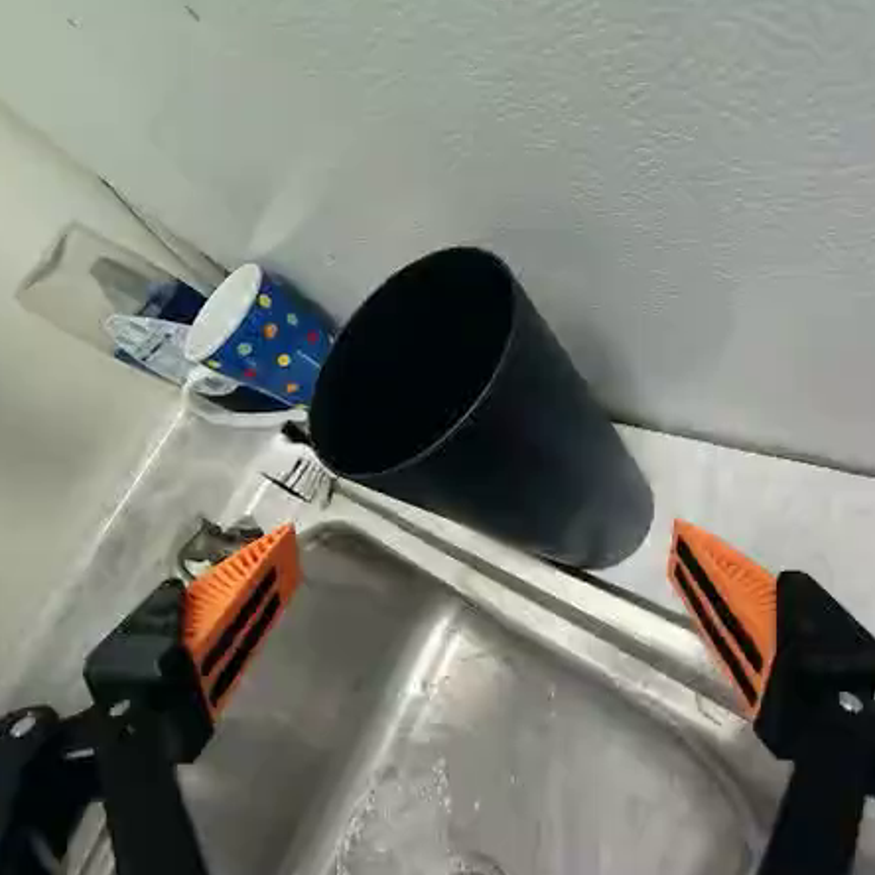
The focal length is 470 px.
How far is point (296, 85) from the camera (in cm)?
16.3
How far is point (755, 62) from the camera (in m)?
0.092
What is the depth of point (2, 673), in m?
0.415
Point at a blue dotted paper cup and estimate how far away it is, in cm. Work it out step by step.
Pixel: (257, 334)
Edge pixels: (241, 383), (286, 285)
Size in pixels = sqrt((286 - 241)^2 + (383 - 285)^2) = 108 px
Real size ≈ 8.4 cm
Depth = focal length * real size / size in pixels = 470 * 8.4 / 108 = 36.6 cm
